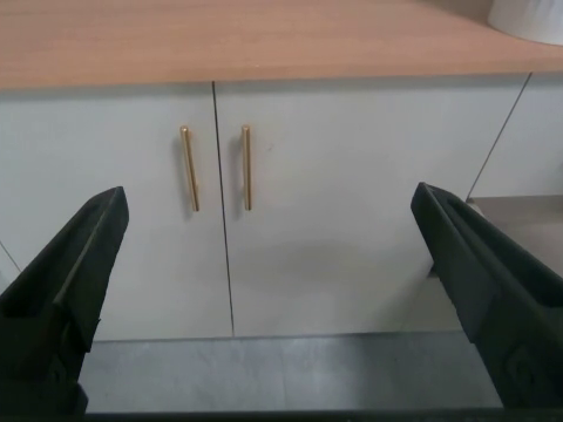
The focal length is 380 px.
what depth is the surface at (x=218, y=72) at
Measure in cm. 44.6 cm
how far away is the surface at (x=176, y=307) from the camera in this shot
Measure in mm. 818 mm
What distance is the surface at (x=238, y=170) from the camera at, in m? 0.574 m
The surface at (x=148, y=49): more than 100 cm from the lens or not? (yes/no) no
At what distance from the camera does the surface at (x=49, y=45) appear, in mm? 488 mm
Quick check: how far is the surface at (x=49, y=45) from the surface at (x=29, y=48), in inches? 1.0 in
